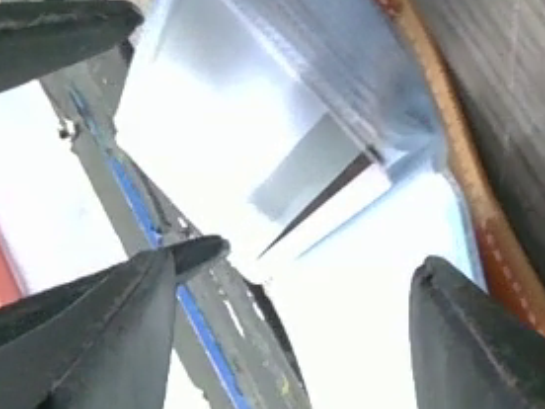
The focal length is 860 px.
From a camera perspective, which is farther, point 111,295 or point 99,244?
point 99,244

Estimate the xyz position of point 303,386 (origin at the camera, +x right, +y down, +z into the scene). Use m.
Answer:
(0.010, 0.058, 0.278)

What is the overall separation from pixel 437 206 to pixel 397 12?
0.122 feet

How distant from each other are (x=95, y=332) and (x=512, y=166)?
0.273ft

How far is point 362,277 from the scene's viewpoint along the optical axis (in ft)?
0.588

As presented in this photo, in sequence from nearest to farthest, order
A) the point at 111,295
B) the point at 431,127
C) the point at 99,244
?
the point at 111,295
the point at 431,127
the point at 99,244

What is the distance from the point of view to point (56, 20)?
0.188 m

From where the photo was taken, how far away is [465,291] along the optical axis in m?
0.119

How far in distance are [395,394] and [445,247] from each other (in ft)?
0.135

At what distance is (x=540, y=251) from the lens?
6.06 inches

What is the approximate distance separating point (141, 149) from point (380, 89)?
0.279 ft

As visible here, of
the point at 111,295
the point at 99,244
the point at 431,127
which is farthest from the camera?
the point at 99,244

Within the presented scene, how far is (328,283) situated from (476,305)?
8.0cm

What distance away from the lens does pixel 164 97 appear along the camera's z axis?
0.197 metres

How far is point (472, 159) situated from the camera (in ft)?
0.504

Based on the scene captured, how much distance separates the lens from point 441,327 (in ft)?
0.375

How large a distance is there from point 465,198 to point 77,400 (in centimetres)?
8.9

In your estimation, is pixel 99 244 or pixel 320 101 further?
pixel 99 244

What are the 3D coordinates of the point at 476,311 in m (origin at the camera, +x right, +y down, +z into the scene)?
(0.026, 0.014, 0.110)

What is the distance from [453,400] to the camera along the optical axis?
0.356 ft

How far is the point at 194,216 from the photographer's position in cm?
22.1

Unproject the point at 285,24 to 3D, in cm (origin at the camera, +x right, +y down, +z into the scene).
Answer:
(0.3, -3.3, 15.5)
